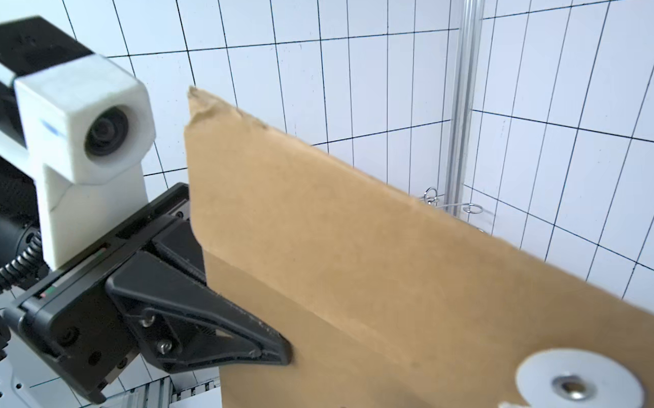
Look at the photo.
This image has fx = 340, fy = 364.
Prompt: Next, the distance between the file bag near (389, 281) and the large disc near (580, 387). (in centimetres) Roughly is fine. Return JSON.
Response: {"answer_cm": 5}

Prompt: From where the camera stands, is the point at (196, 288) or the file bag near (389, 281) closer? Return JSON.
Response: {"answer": "file bag near (389, 281)"}

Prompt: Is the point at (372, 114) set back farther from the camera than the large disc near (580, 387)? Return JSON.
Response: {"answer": true}

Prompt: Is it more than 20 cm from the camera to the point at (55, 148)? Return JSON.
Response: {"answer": false}

